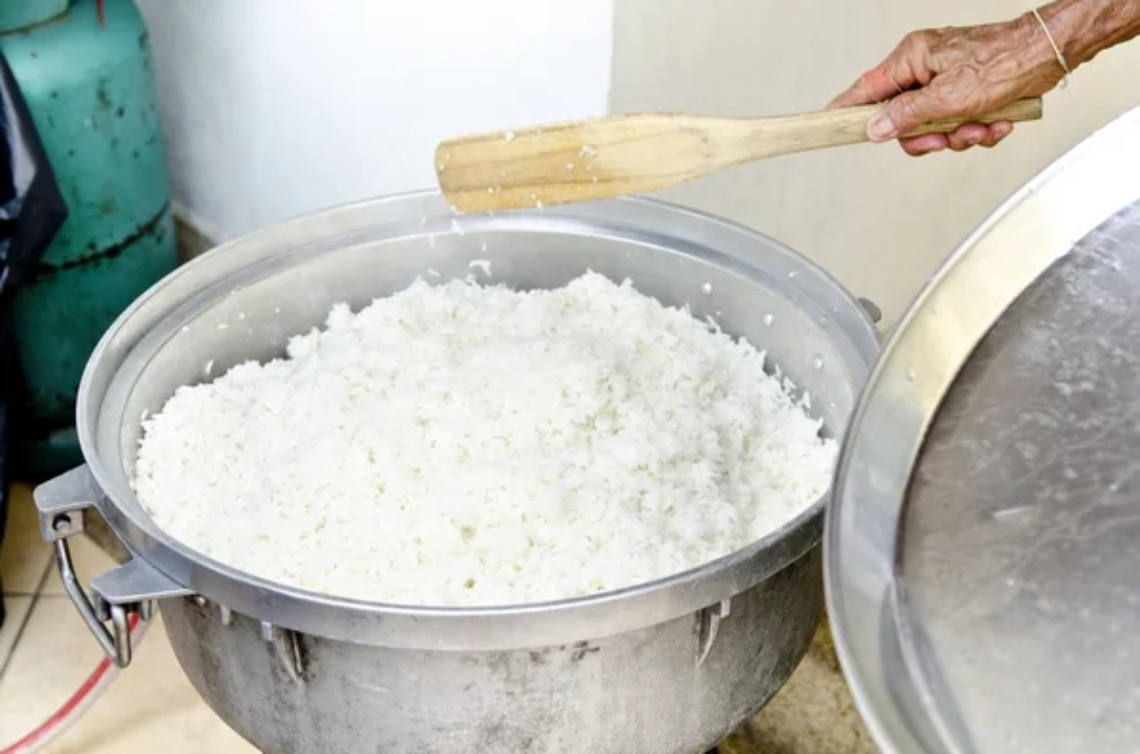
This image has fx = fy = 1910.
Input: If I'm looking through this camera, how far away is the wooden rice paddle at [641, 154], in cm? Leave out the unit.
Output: 125.6
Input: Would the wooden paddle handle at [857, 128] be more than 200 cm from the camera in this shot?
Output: Nope
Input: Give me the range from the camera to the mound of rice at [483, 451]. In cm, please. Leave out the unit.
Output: 128.6
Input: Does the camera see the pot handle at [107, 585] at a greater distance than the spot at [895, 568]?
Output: Yep
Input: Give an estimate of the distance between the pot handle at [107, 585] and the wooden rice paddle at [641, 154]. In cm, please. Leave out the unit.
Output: 43.8
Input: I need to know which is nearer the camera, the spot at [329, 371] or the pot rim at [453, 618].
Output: pot rim at [453, 618]
